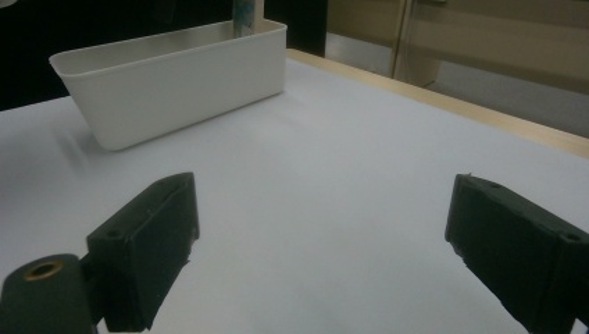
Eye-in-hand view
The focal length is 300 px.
I'd like to know which is nearer the camera: the spot at pixel (335, 277) or the spot at pixel (342, 118). Reply in plain English. -> That's the spot at pixel (335, 277).
Would you say the spot at pixel (529, 256) sits under 5 cm away from the camera? -> No.
Estimate the real-world distance between the spot at pixel (529, 256) and the spot at pixel (335, 277). Use centimetres. No need to be exact. Reply in plain English. -> My estimate is 16 cm.
